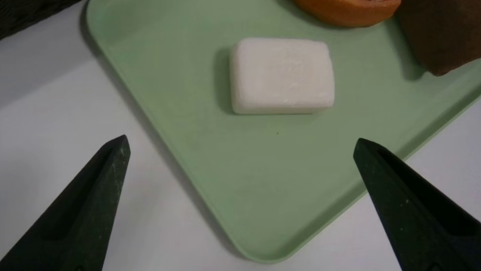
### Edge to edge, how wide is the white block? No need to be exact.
About 6 cm.

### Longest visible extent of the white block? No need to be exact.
About 9 cm.

